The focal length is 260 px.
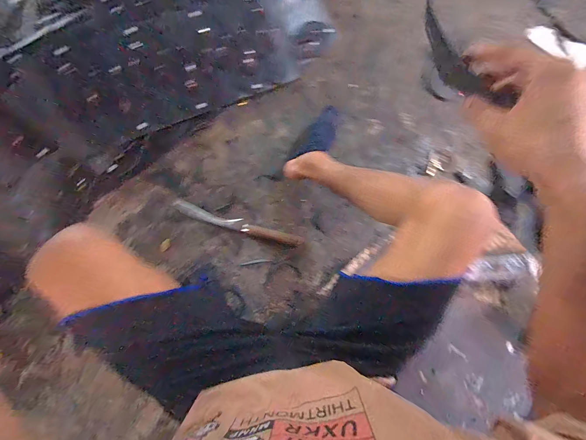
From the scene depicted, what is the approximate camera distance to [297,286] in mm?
736

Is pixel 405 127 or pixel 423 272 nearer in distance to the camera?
pixel 423 272

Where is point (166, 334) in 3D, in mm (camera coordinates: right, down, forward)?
(-289, 260, 593)

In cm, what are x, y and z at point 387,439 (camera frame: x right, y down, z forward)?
(9.7, 22.7, 26.9)

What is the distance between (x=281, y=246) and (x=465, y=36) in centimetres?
122.1

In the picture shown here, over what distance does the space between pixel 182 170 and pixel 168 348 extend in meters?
0.483

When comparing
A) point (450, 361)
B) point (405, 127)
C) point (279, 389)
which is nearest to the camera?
point (279, 389)

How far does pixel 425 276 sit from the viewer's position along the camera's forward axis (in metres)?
0.406

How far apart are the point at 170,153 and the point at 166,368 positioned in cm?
57.1

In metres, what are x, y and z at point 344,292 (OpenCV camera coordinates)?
(0.115, 0.162, 0.583)

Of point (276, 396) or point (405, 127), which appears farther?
point (405, 127)

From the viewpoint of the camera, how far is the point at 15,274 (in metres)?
0.405

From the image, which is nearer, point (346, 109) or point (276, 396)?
point (276, 396)

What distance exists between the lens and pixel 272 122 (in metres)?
0.869

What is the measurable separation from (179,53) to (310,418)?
89.3 cm

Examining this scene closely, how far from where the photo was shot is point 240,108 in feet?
2.776

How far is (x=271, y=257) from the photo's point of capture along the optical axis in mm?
752

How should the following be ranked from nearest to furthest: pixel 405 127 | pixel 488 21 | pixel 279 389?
pixel 279 389
pixel 405 127
pixel 488 21

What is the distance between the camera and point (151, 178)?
0.753 m

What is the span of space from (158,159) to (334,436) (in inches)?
30.01

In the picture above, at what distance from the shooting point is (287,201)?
759 mm

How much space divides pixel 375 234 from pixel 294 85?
56.1 cm

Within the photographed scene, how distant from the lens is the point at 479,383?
2.182 ft
